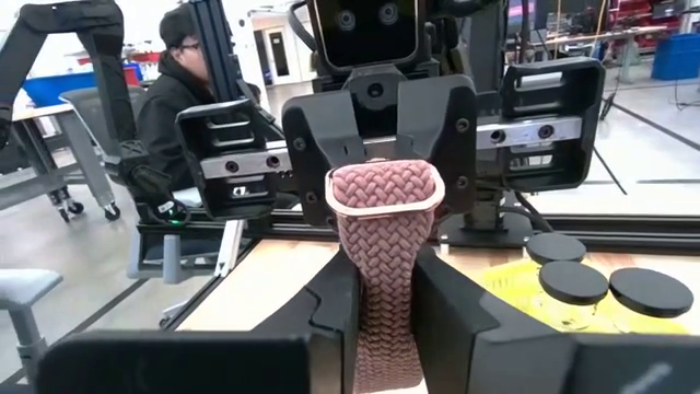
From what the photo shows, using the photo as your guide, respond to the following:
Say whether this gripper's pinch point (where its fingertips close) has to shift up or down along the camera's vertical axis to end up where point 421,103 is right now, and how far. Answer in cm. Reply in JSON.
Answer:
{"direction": "up", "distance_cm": 5.5}

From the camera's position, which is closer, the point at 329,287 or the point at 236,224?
the point at 329,287

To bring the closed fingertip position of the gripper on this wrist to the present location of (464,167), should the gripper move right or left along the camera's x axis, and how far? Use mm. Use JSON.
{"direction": "right", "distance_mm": 34}

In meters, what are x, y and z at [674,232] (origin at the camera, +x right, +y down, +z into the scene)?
(0.414, 0.042, 0.454)

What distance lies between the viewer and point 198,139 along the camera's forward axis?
0.564 feet

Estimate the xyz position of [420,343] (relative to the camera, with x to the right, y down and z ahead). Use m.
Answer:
(0.017, 0.036, 0.090)

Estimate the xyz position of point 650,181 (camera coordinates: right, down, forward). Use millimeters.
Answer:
(2027, -129, 2399)

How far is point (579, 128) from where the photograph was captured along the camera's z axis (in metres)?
0.149

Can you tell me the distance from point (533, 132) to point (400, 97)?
61 millimetres

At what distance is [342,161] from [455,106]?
4.7cm

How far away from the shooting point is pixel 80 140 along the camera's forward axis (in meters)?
2.682

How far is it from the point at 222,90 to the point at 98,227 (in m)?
3.097

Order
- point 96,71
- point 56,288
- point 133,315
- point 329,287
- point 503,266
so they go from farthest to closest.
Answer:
point 56,288 → point 133,315 → point 96,71 → point 503,266 → point 329,287

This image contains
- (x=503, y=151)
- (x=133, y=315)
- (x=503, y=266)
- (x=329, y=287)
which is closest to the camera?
(x=329, y=287)

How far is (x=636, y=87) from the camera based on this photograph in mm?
4773

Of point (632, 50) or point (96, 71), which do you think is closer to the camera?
point (96, 71)

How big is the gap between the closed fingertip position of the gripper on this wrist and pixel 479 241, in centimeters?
41.2

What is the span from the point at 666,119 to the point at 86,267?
5.069 meters

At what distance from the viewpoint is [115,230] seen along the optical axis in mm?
2811

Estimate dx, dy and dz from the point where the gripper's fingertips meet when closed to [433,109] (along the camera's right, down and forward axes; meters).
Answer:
(0.020, -0.052, 0.023)

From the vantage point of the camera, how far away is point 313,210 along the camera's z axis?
152mm

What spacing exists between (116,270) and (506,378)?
268.5 cm

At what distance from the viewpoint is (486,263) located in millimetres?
468

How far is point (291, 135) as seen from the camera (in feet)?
0.458

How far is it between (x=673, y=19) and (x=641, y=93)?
1.023 m

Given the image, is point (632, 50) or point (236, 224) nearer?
point (236, 224)

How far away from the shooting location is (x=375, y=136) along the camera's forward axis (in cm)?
15.7
